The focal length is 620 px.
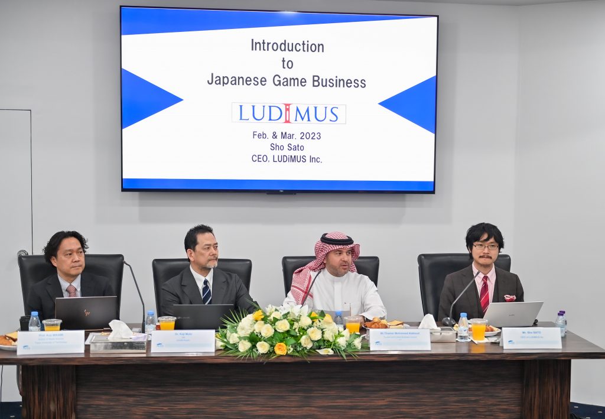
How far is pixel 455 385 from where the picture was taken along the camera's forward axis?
255 centimetres

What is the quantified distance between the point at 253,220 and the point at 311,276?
0.97 meters

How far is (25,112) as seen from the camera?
4.00m

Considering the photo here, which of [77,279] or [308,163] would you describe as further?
[308,163]

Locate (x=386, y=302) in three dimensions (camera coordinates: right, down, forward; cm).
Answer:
(59, 65, 432)

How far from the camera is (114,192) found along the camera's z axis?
4.09 m

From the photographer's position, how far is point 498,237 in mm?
3232

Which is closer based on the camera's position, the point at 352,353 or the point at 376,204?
the point at 352,353

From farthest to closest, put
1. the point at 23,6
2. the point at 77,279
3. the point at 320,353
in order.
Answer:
the point at 23,6, the point at 77,279, the point at 320,353

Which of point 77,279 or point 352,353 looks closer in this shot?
point 352,353

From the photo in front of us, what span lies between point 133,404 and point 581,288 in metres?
3.11

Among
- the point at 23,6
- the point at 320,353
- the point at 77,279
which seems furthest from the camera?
the point at 23,6

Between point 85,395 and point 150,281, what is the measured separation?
5.73 ft

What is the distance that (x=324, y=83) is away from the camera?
412cm

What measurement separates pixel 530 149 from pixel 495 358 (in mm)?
2218

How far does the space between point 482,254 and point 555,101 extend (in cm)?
157

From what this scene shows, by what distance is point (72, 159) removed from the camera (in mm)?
4055

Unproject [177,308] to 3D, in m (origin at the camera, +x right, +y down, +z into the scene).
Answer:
(-0.53, 0.42, 2.59)

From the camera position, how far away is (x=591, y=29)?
411 cm

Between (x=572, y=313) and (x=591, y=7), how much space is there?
2058 millimetres

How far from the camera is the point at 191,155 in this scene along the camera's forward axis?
4039 mm

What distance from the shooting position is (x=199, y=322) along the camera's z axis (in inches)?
103

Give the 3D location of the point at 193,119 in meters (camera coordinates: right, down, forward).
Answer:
(-0.71, -0.59, 4.04)
